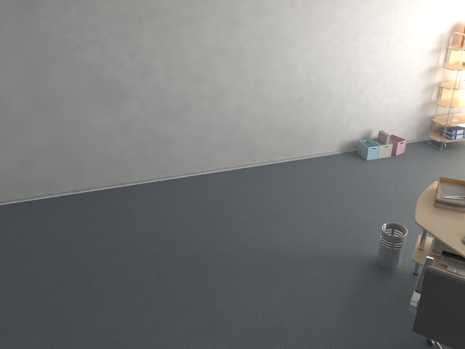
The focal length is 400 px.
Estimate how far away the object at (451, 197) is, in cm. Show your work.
Opposite edges: (441, 197), (464, 197)
True size ≈ 18.2 cm
Size in pixels = 464 - 441 = 23 px
Depth = focal length × true size / size in pixels = 400 × 18.2 / 23 = 316.5 cm
